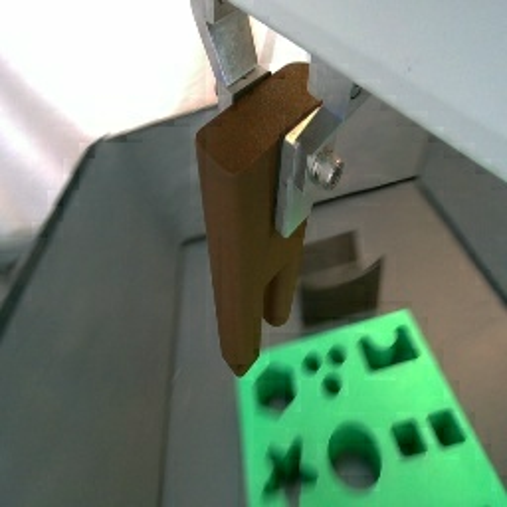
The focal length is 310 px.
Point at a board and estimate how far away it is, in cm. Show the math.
Position in the image: (367, 426)
Edge pixels: (240, 407), (462, 407)
Size in pixels = 462 - 240 = 222 px
Actual size ≈ 23.7 cm
Distance from the camera = focal length · actual size / size in pixels = 310 · 23.7 / 222 = 33.1 cm
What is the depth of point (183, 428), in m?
0.420
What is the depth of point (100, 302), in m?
0.447
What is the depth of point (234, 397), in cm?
43.3
